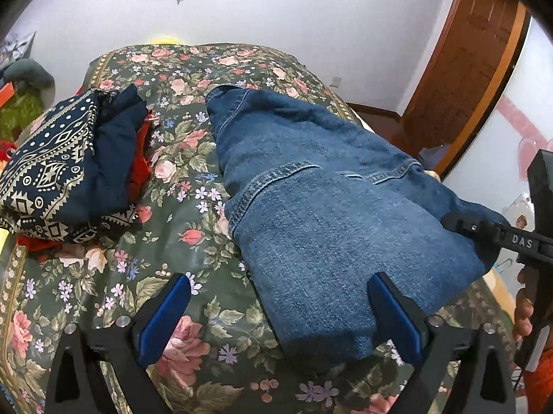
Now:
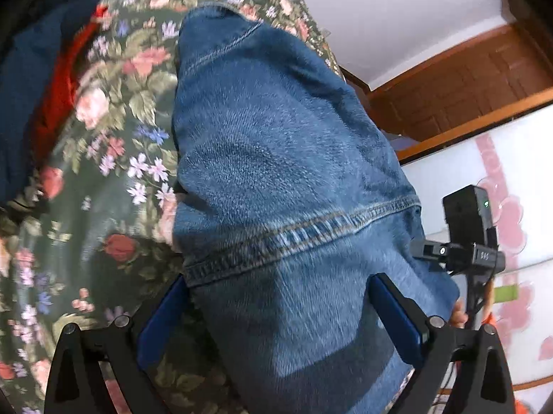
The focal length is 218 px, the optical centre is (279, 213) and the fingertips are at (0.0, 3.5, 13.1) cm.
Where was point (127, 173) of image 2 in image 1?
[194, 197]
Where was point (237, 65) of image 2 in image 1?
[244, 120]
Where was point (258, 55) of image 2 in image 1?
[254, 110]
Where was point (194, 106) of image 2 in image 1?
[226, 150]
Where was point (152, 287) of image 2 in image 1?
[213, 259]
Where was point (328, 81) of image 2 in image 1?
[300, 108]
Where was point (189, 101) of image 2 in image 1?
[224, 148]
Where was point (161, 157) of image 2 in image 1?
[215, 187]
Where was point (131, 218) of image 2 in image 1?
[199, 220]
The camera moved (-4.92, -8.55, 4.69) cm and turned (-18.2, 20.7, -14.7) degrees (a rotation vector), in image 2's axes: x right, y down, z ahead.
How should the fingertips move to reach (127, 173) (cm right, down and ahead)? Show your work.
In image 1: (194, 197)
Lens distortion: large, but it has little effect on this depth
With the camera's turn undone = (194, 197) rotated by (18.2, -20.7, 14.7) degrees = (87, 65)
Parallax in y = 65 - 173 = -108 px
Pixels from centre = 65 - 213 = -148 px
Depth = (focal length * move down - pixels from centre * move ahead) / parallax = (218 * (-8.55) - (-148) * 4.69) / (-108) = (-1863.9 - (-694.12)) / (-108) = -1169.78 / (-108) = 10.8 cm
Right of the camera ≈ -9.3 cm
Down from the camera ≈ -2.5 cm
Offset = (right, down, depth) - fingertips = (-9.3, -2.5, 10.8) - (0.0, 3.5, 13.1) = (-9.3, -6.0, -2.3) cm
Between the fingers? no
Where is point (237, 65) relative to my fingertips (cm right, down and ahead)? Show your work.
In image 1: (244, 120)
Lens distortion: too large to triangulate
Estimated depth ≈ 11.7 cm
Right of the camera ≈ -2.7 cm
Down from the camera ≈ -9.7 cm
Offset = (right, down, depth) - fingertips = (-2.7, -9.7, 11.7) - (0.0, 3.5, 13.1) = (-2.7, -13.2, -1.4) cm
Between the fingers? no
